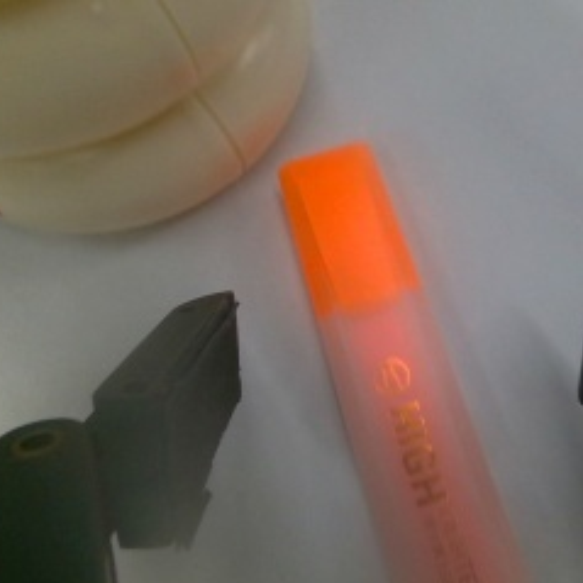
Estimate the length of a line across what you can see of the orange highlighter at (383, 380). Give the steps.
Actual size: about 2.5 cm
Opposite edges: (337, 396), (448, 359)
Apparent size = sqrt((448 - 337)^2 + (396 - 359)^2) = 117 px
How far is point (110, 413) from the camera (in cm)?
6.4
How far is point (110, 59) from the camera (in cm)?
8.5
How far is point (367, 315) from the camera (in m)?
0.112
